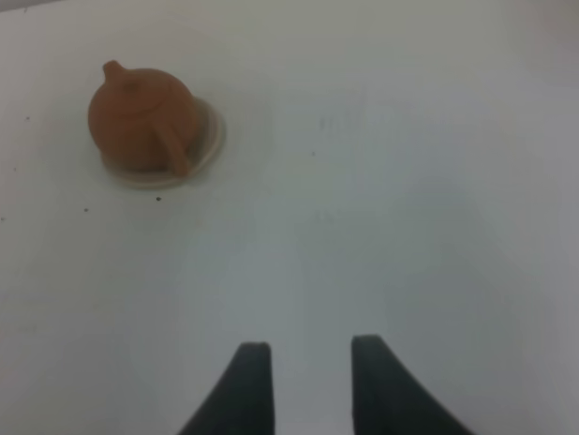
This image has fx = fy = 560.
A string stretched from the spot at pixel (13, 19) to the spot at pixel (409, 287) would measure 23 inches.
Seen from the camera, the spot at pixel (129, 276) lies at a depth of 17 inches.
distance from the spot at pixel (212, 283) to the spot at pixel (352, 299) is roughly 4 inches
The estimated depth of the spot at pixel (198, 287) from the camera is 16 inches.
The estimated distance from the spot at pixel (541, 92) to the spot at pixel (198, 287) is 12 inches.
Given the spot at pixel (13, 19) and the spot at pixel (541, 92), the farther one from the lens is the spot at pixel (13, 19).
